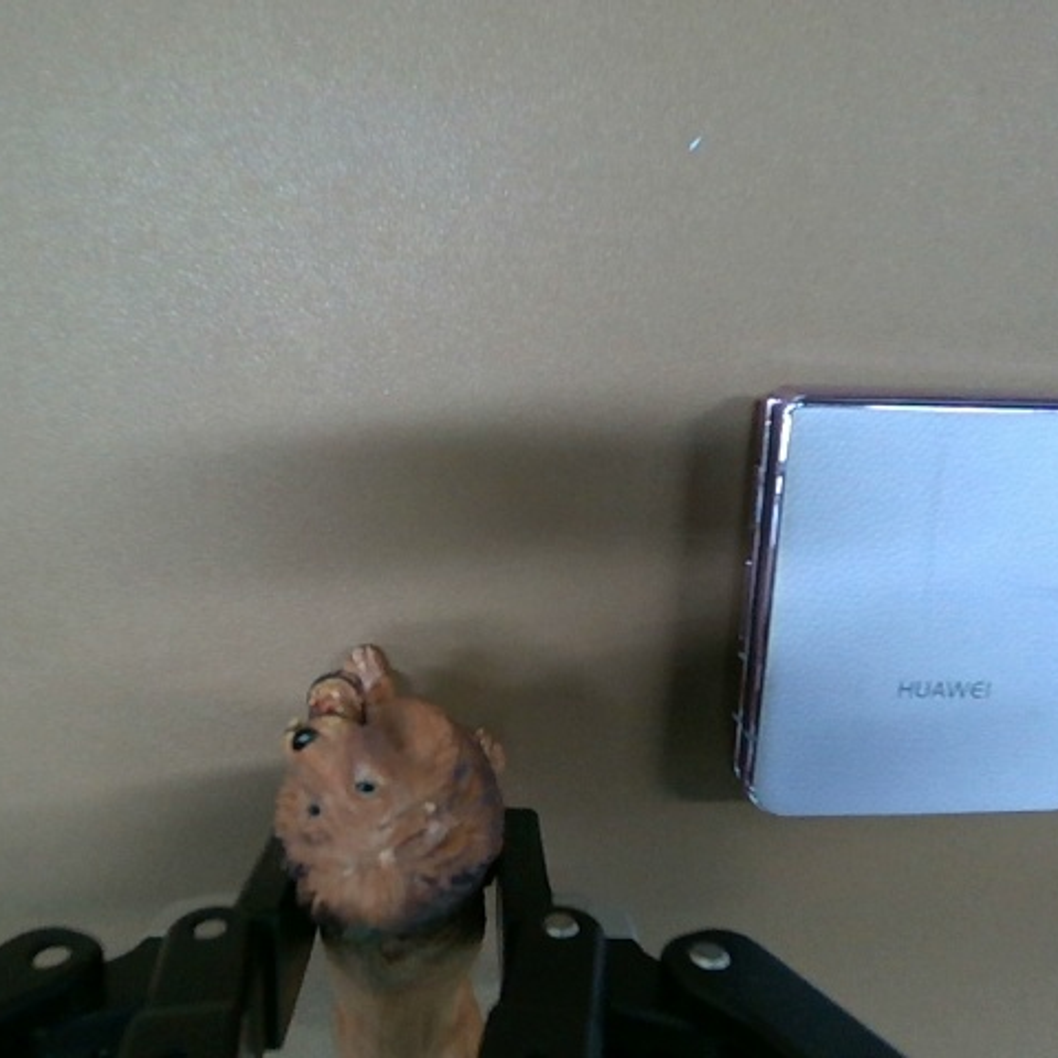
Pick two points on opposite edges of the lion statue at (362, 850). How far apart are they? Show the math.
Real size ≈ 3.3 cm
Edges: (281, 850), (499, 850)
Apparent size = 499 − 281 = 218 px
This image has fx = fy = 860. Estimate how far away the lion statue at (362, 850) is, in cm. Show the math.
Depth = focal length × real size ÷ apparent size = 860 × 3.3 ÷ 218 = 13.0 cm
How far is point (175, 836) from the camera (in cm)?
19.1
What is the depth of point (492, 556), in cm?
17.8
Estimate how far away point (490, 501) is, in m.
0.176
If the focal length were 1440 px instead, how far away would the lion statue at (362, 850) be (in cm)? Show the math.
Depth = focal length × real size ÷ apparent size = 1440 × 3.3 ÷ 218 = 21.8 cm
